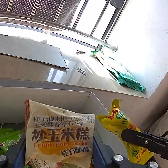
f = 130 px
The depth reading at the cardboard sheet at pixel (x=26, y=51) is 374 mm.
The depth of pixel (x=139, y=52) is 741 mm.
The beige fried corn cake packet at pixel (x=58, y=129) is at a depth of 95 mm.
